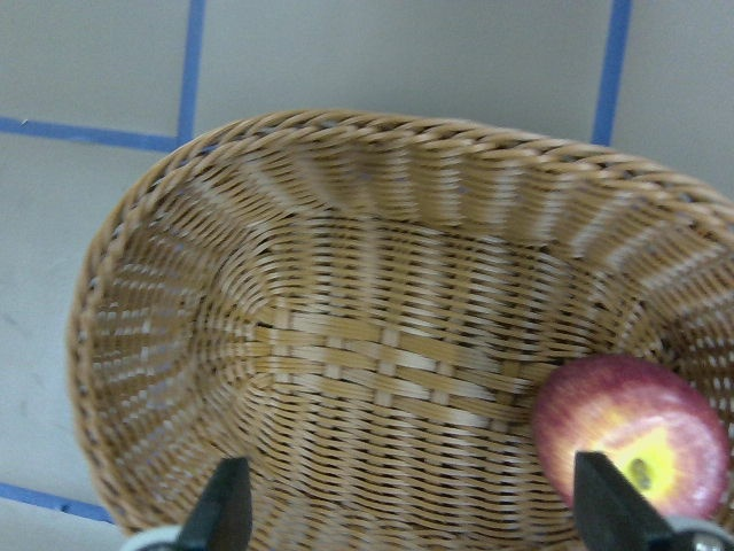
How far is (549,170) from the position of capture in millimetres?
230

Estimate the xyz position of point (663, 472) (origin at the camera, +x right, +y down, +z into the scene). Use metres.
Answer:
(0.123, 0.082, 0.223)

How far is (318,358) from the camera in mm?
300

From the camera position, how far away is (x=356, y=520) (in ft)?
0.975

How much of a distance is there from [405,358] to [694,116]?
0.198m

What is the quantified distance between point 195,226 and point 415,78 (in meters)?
0.144

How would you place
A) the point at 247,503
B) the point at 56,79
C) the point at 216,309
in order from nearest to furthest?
the point at 247,503
the point at 216,309
the point at 56,79

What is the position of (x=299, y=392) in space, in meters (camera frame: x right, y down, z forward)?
(-0.040, 0.066, 0.304)

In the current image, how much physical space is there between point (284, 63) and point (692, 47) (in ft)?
0.716

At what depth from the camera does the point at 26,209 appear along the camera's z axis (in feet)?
1.106

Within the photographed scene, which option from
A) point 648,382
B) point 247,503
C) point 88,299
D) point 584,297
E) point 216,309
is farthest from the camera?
point 216,309

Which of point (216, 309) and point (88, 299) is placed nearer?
point (88, 299)

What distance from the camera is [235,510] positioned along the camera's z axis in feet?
0.428

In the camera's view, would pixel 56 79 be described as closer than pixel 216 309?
No

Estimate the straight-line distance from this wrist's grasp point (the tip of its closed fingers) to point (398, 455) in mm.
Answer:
143

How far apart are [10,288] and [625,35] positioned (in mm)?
394

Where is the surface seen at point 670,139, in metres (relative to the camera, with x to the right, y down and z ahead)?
(0.158, -0.072, 0.280)

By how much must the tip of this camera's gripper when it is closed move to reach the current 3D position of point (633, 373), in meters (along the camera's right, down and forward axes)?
(0.104, -0.015, 0.074)

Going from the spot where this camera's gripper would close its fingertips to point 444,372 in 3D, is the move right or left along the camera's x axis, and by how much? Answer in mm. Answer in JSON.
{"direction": "right", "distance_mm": 29}

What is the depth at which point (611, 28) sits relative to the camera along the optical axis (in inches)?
11.02

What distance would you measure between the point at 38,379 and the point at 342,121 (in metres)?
0.264

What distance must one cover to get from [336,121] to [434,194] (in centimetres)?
6.1

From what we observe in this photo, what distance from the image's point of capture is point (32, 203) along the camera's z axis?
33.6cm

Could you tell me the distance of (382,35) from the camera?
0.297m

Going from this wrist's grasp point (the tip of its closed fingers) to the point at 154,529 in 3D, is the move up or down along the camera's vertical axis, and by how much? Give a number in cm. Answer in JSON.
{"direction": "down", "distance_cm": 6.4}

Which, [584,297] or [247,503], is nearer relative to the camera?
[247,503]

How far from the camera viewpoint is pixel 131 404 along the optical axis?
27.9 centimetres
